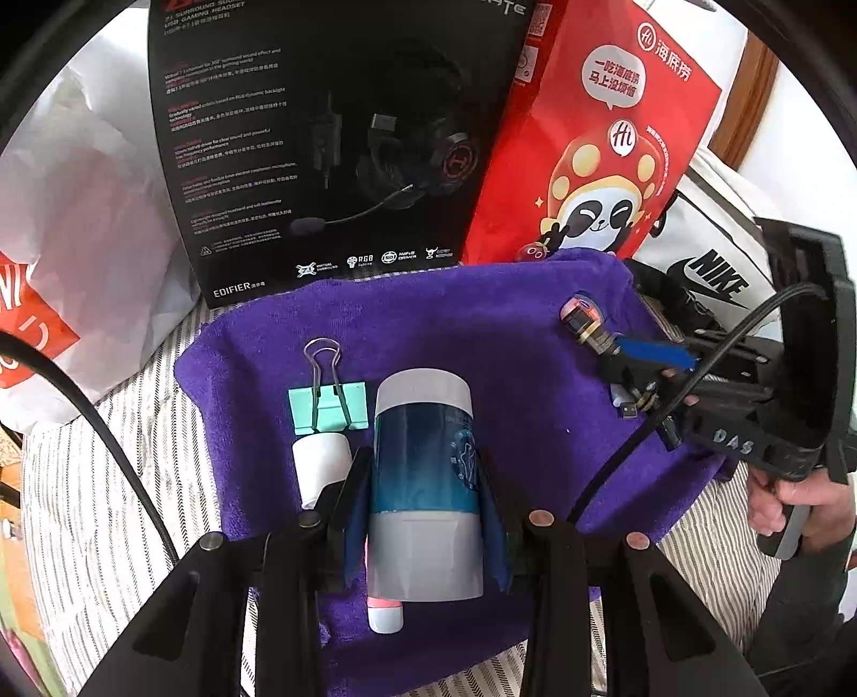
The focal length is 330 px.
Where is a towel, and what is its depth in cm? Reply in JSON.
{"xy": [489, 325], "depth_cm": 23.3}
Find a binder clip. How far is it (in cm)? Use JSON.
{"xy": [320, 407], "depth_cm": 16.5}
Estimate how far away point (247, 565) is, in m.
0.064
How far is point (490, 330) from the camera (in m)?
0.231
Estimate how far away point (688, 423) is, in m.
0.109
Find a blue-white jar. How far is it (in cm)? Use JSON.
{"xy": [423, 521], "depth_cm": 8.4}
